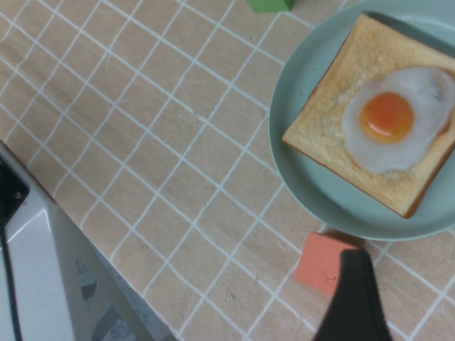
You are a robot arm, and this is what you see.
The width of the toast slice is 108 mm.
